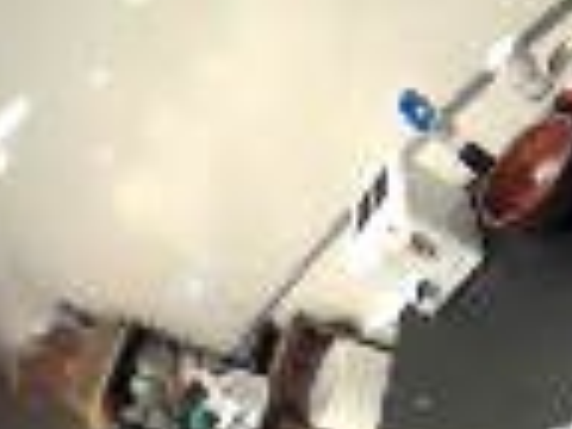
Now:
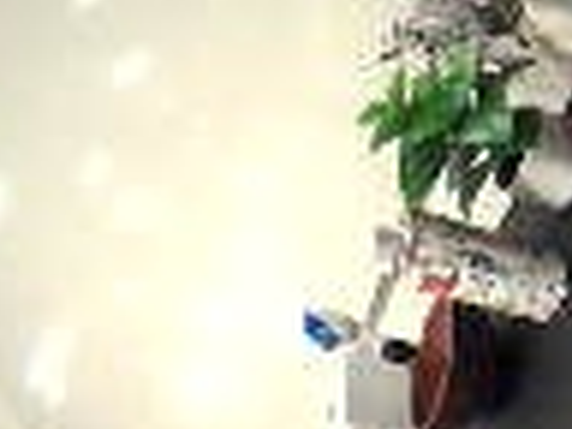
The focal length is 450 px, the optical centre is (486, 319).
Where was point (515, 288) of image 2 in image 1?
out of view
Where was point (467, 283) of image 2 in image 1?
out of view
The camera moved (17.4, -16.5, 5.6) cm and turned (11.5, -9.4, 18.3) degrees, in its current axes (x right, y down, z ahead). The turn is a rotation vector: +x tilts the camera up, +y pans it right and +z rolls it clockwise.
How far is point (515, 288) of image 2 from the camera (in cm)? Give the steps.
Same point in image 1: out of view, so can't triangulate
Depth by eye: about 45.7 cm
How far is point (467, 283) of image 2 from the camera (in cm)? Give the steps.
Same point in image 1: out of view, so can't triangulate
Depth by eye: about 44.1 cm
